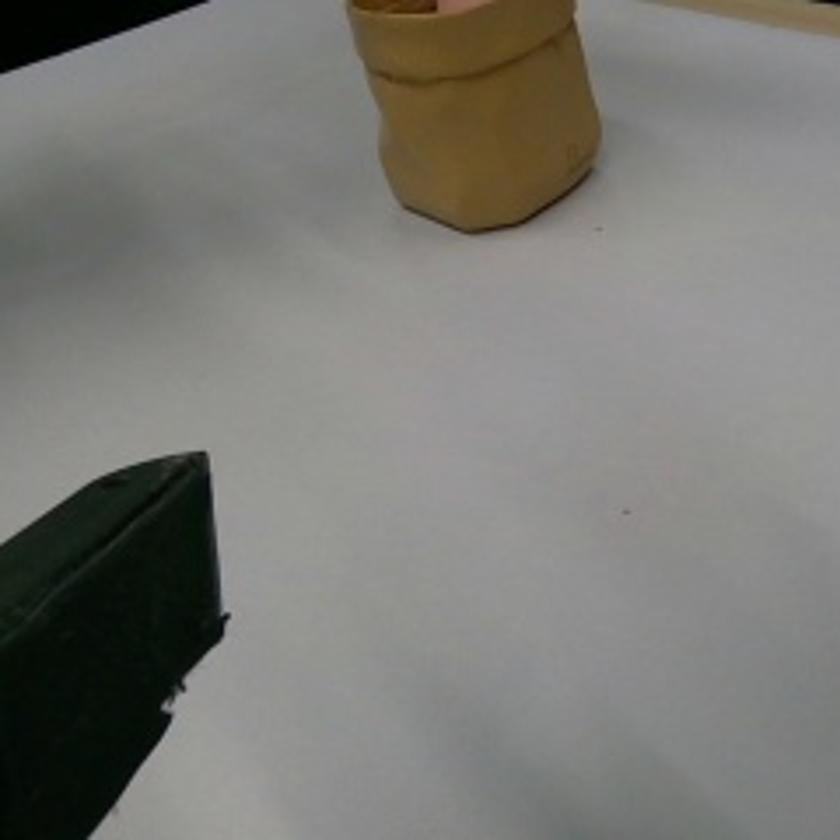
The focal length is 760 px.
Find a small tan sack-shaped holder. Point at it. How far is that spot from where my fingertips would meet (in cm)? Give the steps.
Where the fingertips would meet: pixel (569, 478), depth ~ 11.2 cm
Small tan sack-shaped holder: pixel (477, 75), depth ~ 24.0 cm
Forward = object depth - fingertip depth = 24.0 - 11.2 = 12.8 cm
Right of the fingertips ~ -1.9 cm
Down from the fingertips ~ -11.8 cm
Straight-line distance = sqrt(forward**2 + right**2 + down**2) = sqrt(12.8**2 + (-1.9)**2 + (-11.8)**2) = 17.5 cm
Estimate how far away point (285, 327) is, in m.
0.258
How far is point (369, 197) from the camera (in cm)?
31.1
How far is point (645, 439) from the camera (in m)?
0.202
